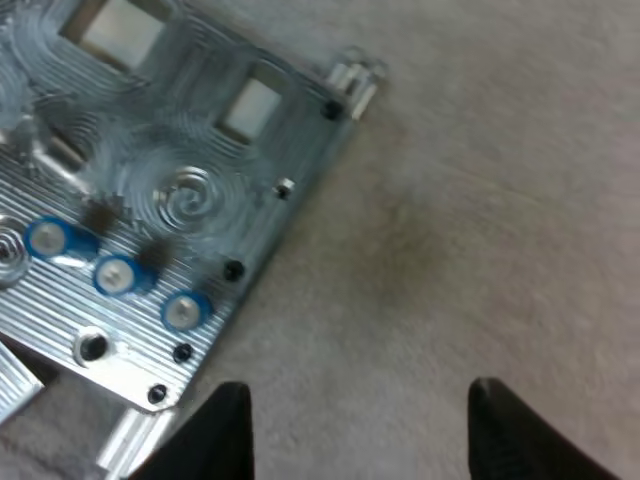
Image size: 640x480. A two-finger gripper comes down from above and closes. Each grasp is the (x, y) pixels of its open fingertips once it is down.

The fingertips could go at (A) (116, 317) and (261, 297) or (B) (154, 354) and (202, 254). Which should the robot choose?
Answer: B

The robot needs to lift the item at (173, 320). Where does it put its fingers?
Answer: [[153, 364], [226, 255]]

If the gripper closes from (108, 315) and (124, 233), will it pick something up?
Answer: Yes

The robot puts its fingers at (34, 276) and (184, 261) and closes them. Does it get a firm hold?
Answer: No

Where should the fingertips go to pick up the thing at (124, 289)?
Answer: [[92, 309], [152, 239]]

